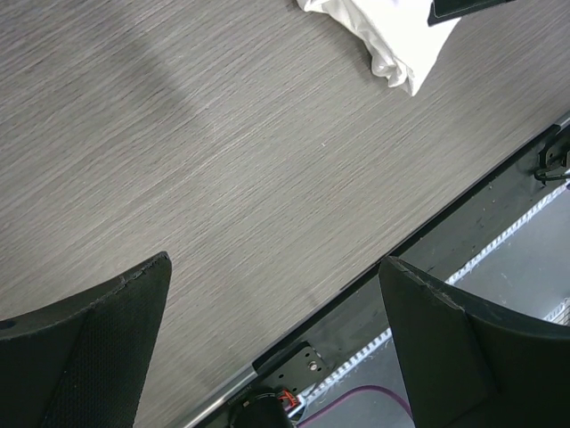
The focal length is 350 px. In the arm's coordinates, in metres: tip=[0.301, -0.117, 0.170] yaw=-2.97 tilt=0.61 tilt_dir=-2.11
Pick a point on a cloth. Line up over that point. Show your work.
Cloth: at (404, 46)
Spot straight below the gripper: (197, 165)
Gap right in the image ≈ 0.168 m
Gap up in the image ≈ 0.088 m
Image right, in the arm's axes = (cos(yaw), sin(yaw)) = (cos(-2.97), sin(-2.97)) = (-0.985, -0.171)
Image up, in the arm's axes = (-sin(yaw), cos(yaw)) = (0.171, -0.985)
Move = gap right × image right + gap up × image up = 0.168 × (-0.985, -0.171) + 0.088 × (0.171, -0.985) = (-0.150, -0.115) m
New position = tip + move = (0.301, -0.117) + (-0.150, -0.115) = (0.151, -0.232) m
Length of the move = √((-0.150)² + (-0.115)²) = 0.189 m
Already lined up (within 0.02 m)? 0.189 ≥ 0.02, so no
